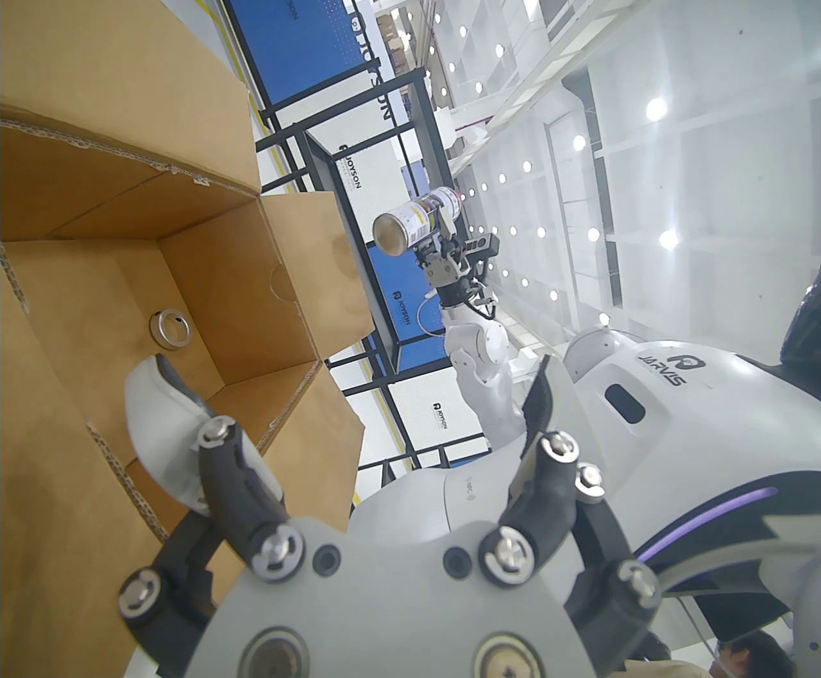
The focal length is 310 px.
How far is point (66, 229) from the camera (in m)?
0.258
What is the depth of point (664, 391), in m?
0.313
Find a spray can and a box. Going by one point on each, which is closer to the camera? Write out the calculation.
Spray can: pixel (397, 229), depth ≈ 44.0 cm
Box: pixel (132, 208), depth ≈ 27.2 cm
Compare the depths: 27.2 < 44.0
Answer: box
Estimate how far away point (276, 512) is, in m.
0.073
